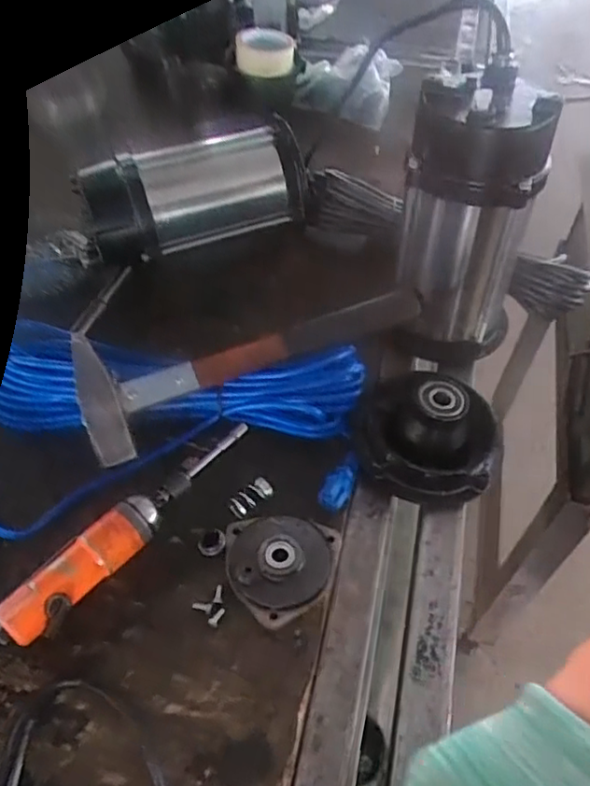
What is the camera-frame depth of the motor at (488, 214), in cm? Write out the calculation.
Edge pixels: (488, 69), (428, 358)
Real size across the view ≈ 28.8 cm
Apparent size = √((488 − 428)² + (358 − 69)²) = 295 px
Focal length ≈ 620 px
Depth = focal length × real size / apparent size = 620 × 28.8 / 295 = 60.5 cm
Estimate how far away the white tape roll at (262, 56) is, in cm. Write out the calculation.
Edge pixels: (235, 52), (294, 52)
Real size across the view ≈ 9.6 cm
Apparent size = 294 − 235 = 59 px
Depth = focal length × real size / apparent size = 620 × 9.6 / 59 = 100.9 cm
